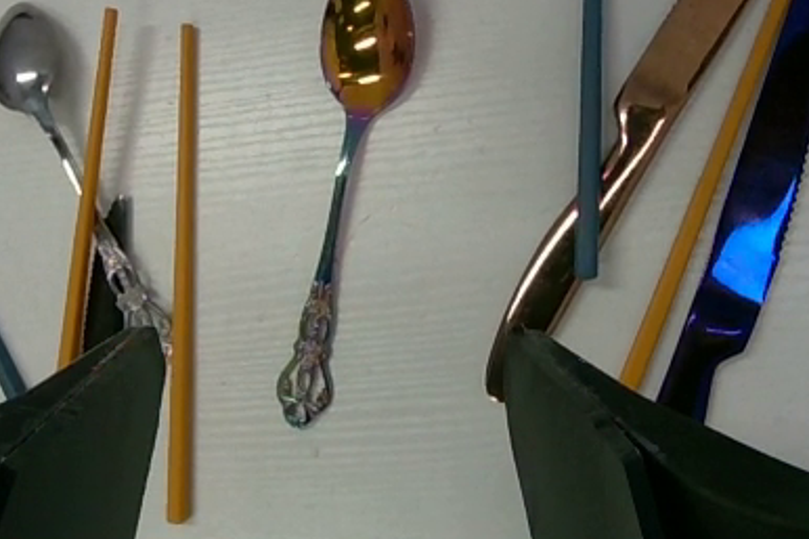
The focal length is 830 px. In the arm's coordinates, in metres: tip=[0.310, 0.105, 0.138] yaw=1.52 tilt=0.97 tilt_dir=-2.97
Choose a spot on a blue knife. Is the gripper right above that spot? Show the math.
Blue knife: pixel (761, 193)
Spot straight below the gripper: (462, 323)
Error right in the image ~ 0.092 m
Error up in the image ~ 0.040 m
Image right, in the arm's axes = (cos(yaw), sin(yaw)) = (cos(1.52), sin(1.52)) = (0.051, 0.999)
Image up, in the arm's axes = (-sin(yaw), cos(yaw)) = (-0.999, 0.051)
Move = error right * image right + error up * image up = 0.092 * (0.051, 0.999) + 0.040 * (-0.999, 0.051) = (-0.035, 0.094) m
Goal = tip + move = (0.310, 0.105) + (-0.035, 0.094) = (0.275, 0.199) m
Length of the move = sqrt((-0.035)**2 + 0.094**2) = 0.100 m
Lined up (within 0.02 m)? 0.100 >= 0.02, so no
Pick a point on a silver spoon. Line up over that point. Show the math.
Silver spoon: pixel (26, 47)
Spot straight below the gripper: (462, 323)
Error right in the image ~ -0.170 m
Error up in the image ~ 0.110 m
Image right, in the arm's axes = (cos(yaw), sin(yaw)) = (cos(1.52), sin(1.52)) = (0.051, 0.999)
Image up, in the arm's axes = (-sin(yaw), cos(yaw)) = (-0.999, 0.051)
Move = error right * image right + error up * image up = -0.170 * (0.051, 0.999) + 0.110 * (-0.999, 0.051) = (-0.119, -0.164) m
Goal = tip + move = (0.310, 0.105) + (-0.119, -0.164) = (0.191, -0.059) m
Length of the move = sqrt((-0.119)**2 + (-0.164)**2) = 0.203 m
Already lined up (within 0.02 m)? 0.203 >= 0.02, so no
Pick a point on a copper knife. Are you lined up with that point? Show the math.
Copper knife: pixel (659, 87)
Spot straight below the gripper: (462, 323)
Error right in the image ~ 0.064 m
Error up in the image ~ 0.074 m
Image right, in the arm's axes = (cos(yaw), sin(yaw)) = (cos(1.52), sin(1.52)) = (0.051, 0.999)
Image up, in the arm's axes = (-sin(yaw), cos(yaw)) = (-0.999, 0.051)
Move = error right * image right + error up * image up = 0.064 * (0.051, 0.999) + 0.074 * (-0.999, 0.051) = (-0.071, 0.068) m
Goal = tip + move = (0.310, 0.105) + (-0.071, 0.068) = (0.239, 0.173) m
Length of the move = sqrt((-0.071)**2 + 0.068**2) = 0.098 m
Lined up (within 0.02 m)? 0.098 >= 0.02, so no
